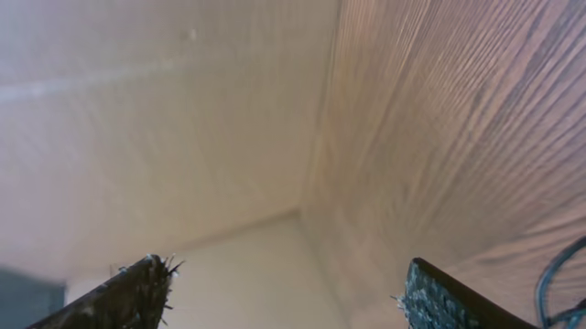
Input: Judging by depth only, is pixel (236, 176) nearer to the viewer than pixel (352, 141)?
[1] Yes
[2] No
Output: 2
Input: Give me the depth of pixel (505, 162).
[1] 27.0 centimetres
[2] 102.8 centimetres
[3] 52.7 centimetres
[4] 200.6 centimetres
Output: 1
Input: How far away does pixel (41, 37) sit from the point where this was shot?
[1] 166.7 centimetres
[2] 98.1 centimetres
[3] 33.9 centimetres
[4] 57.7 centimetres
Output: 3
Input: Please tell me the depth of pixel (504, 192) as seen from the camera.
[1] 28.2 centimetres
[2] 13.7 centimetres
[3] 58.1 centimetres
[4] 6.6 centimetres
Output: 1
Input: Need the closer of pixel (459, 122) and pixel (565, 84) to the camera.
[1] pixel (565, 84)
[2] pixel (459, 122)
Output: 1
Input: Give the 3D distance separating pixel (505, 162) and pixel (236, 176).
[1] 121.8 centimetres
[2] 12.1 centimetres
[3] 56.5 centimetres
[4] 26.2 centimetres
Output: 3
